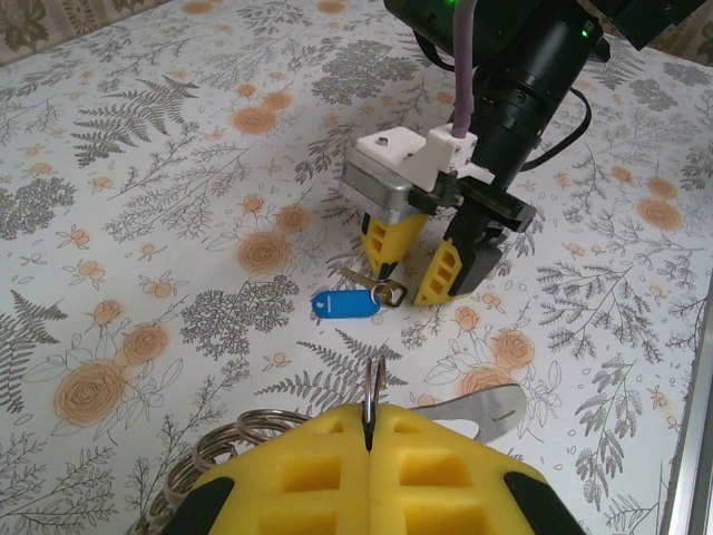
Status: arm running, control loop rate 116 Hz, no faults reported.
- Estimate how far the blue tag @ x=343, y=302 sits to the left or right of the gripper tips.
- left: 1.5 centimeters
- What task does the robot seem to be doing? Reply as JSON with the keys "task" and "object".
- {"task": "handling or picking up a key with a tag", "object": "key with a blue tag"}
- If the gripper moves 10 centimeters in the direction it points, is it still short of the blue tag @ x=343, y=302, or not?
- yep
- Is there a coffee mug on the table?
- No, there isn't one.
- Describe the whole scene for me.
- Two grippers with yellow fingers are working over a surface covered in a white floral print with orange flowers and grey leaves. The farther one, on a black arm, is beside a key with a blue tag, while the nearer one holds a small metal item at the bottom of the view. A coiled metal ring and a flat grey metal piece can also be seen near the closer gripper.
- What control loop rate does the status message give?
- 116 Hz
